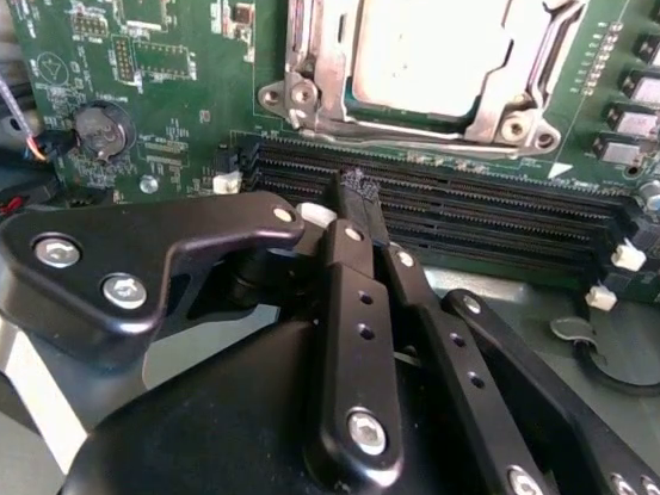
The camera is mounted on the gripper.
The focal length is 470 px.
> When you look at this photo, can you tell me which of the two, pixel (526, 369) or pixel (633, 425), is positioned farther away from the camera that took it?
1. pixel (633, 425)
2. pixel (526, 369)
1
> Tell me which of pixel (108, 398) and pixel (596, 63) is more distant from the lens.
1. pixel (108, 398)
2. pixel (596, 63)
2
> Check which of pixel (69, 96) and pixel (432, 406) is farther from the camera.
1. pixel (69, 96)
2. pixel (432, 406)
1
